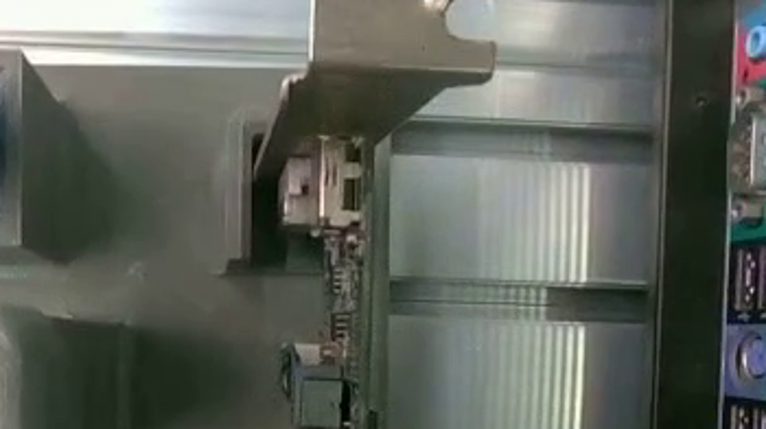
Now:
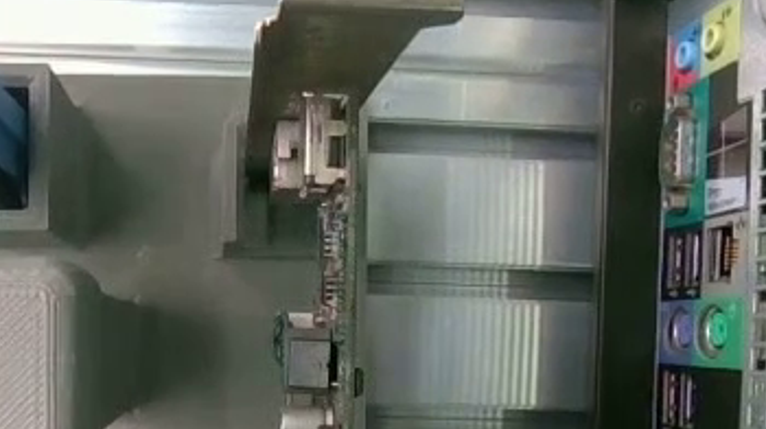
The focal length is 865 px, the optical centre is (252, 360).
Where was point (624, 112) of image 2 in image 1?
[684, 109]
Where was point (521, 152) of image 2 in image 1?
[562, 153]
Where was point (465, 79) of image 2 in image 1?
[499, 72]
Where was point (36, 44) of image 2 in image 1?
[12, 31]
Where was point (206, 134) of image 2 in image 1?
[209, 133]
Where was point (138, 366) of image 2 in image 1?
[129, 398]
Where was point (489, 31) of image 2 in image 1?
[524, 16]
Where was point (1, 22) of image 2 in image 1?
out of view
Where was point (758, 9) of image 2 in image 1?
out of view
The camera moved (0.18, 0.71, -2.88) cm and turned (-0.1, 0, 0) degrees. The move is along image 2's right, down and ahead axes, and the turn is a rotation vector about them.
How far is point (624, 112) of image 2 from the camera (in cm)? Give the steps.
Same point in image 1: (684, 109)
Lens distortion: small
Without the rotation = (684, 109) rotated by (0.1, 0, 0) degrees = (684, 107)
Disparity in x = 684 - 624 = 60 px
Pixels from centre = 684 - 252 = 432 px
Depth = (focal length * move right - pixels from centre * move ahead) / disparity = (865 * 0.18 - 432 * (-2.88)) / 60 = (155.7 - (-1244.16)) / 60 = 1399.86 / 60 = 23.3 cm
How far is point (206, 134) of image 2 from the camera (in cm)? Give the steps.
Same point in image 1: (209, 133)
Lens distortion: small
Without the rotation = (209, 133) rotated by (0.1, 0, 0) degrees = (209, 131)
Disparity in x = 209 - 206 = 3 px, too small to triangulate
Depth ~ 23.5 cm
